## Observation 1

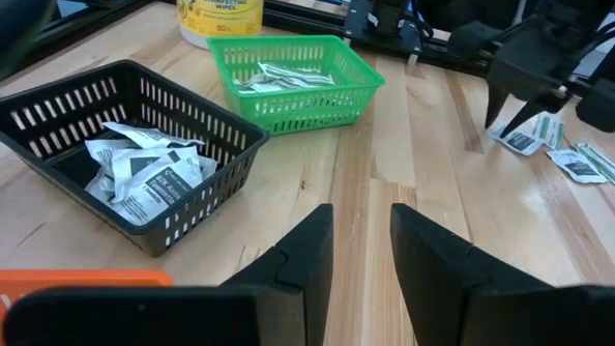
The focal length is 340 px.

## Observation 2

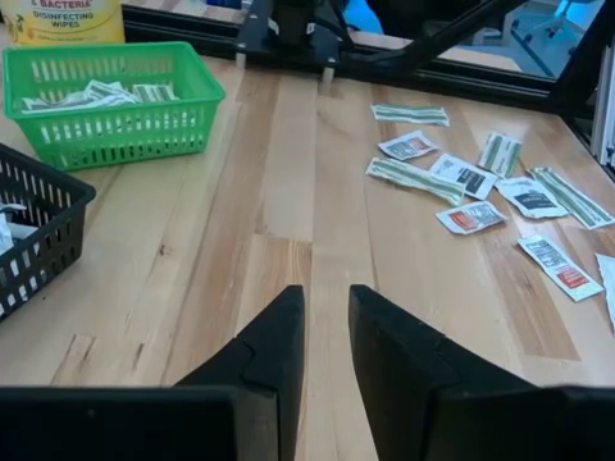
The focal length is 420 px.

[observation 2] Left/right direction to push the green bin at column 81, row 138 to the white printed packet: right.
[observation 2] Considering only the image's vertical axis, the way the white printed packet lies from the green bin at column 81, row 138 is down.
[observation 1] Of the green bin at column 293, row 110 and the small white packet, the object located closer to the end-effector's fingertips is the green bin.
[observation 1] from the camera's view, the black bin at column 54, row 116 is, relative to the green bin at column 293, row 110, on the left.
